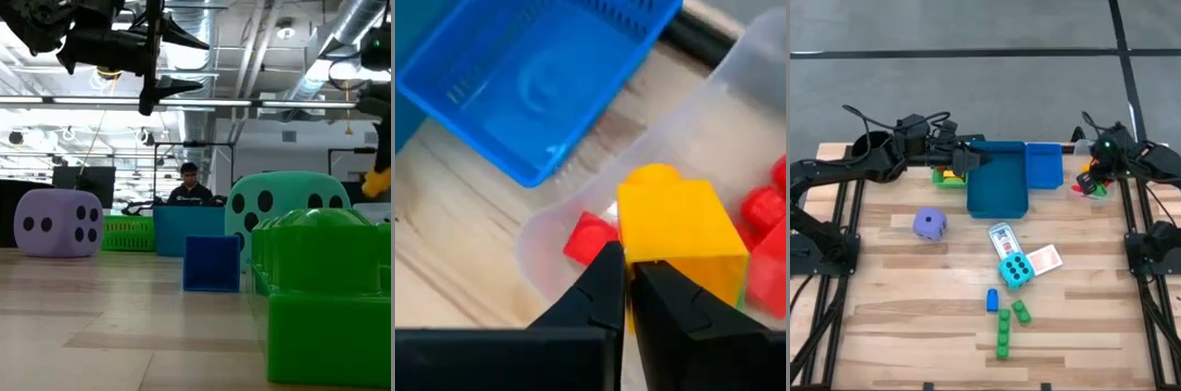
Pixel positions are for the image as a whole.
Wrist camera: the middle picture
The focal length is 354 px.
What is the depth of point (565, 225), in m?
0.242
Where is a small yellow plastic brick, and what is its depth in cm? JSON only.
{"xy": [682, 230], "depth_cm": 9.9}
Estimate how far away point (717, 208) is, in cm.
10.7
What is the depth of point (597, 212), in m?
0.244
